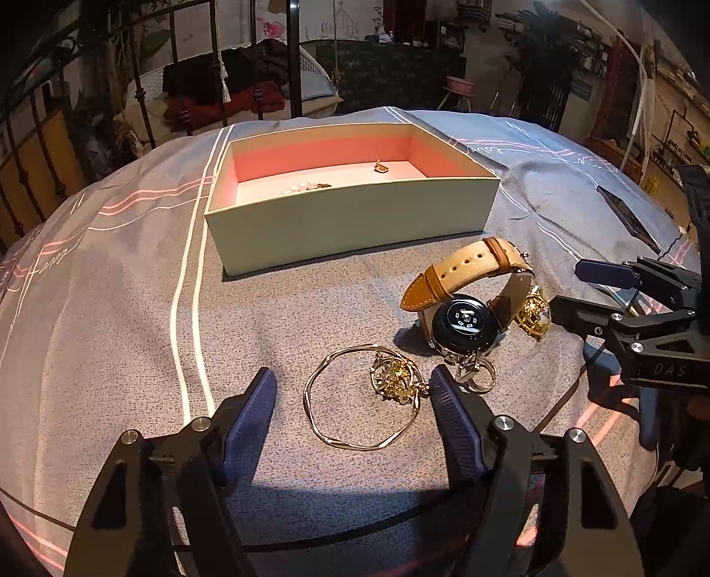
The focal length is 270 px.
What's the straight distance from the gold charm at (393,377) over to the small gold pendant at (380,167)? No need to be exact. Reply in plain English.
distance from the gold charm at (393,377) to the small gold pendant at (380,167) is roughly 0.23 m
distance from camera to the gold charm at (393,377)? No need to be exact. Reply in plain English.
The distance between the camera and the gold charm at (393,377) comes out to 0.12 m.
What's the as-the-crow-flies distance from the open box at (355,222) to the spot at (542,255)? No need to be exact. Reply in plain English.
The actual distance between the open box at (355,222) and the spot at (542,255) is close to 0.15 m.
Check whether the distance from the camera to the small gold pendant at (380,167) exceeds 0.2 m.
yes
